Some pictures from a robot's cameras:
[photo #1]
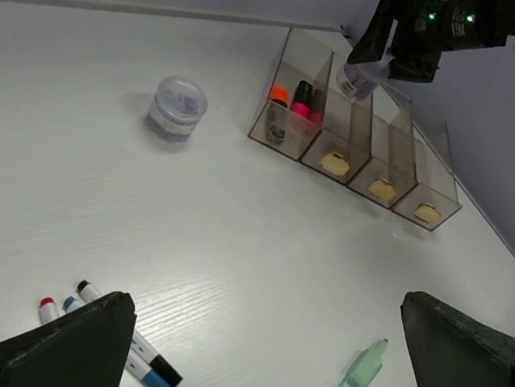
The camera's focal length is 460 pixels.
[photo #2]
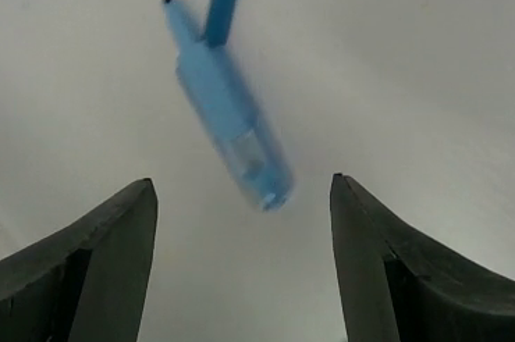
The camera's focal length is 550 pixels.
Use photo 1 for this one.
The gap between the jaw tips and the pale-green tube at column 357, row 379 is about 14 inches.
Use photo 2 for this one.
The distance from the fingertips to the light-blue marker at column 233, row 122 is 5 inches.
